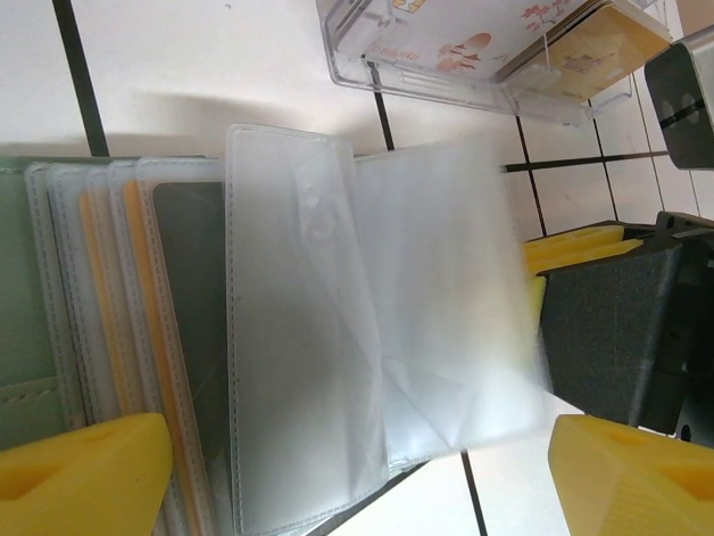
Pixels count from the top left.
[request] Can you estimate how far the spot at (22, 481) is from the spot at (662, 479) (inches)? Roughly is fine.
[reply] about 4 in
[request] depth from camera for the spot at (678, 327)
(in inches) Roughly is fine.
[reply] about 5 in
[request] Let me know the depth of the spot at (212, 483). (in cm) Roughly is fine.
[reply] about 10 cm
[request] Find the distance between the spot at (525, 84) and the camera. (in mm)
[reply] about 223 mm
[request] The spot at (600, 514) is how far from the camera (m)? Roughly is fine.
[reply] about 0.08 m
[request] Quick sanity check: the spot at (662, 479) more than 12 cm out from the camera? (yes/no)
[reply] no
